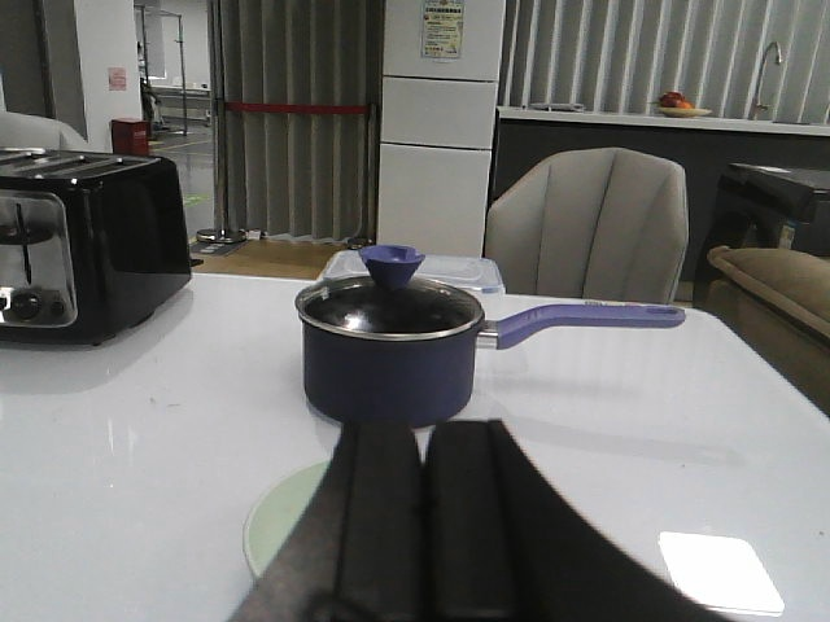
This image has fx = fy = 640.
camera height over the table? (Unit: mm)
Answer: approximately 281 mm
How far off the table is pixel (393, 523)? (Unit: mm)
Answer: approximately 226 mm
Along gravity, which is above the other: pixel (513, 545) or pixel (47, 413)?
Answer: pixel (513, 545)
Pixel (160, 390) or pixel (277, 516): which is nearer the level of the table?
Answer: pixel (160, 390)
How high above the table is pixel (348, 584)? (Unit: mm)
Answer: approximately 226 mm
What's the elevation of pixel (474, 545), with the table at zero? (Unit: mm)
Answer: approximately 225 mm
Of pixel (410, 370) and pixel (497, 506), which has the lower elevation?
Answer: pixel (410, 370)
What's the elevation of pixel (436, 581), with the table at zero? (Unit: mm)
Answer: approximately 224 mm
